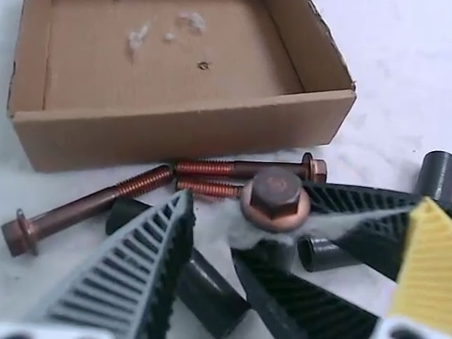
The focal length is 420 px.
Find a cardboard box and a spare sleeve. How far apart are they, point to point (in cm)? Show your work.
Cardboard box: pixel (182, 133), depth ≈ 19.8 cm
Spare sleeve: pixel (440, 174), depth ≈ 20.8 cm
Difference across the image ≈ 12.9 cm
Depth difference = 20.8 − 19.8 = 1.0 cm
Straight-line distance = √(difference across the image² + depth difference²) = √(12.9² + 1.0²) = 12.9 cm
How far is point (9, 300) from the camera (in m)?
0.164
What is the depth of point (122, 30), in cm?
26.1
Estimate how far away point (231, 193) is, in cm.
20.0
